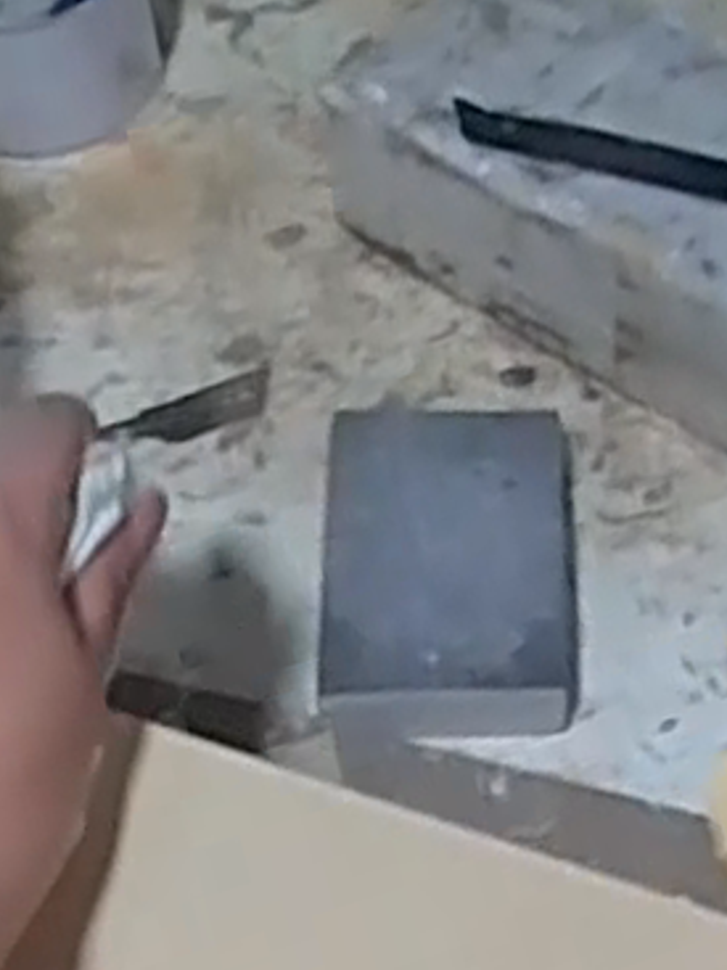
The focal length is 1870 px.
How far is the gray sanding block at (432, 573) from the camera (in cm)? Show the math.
Edge pixels: (447, 410), (447, 739)
True size ~ 9.6 cm
Size in pixels = 739 - 410 = 329 px
Distance from the camera = focal length * true size / size in pixels = 1870 * 9.6 / 329 = 54.6 cm
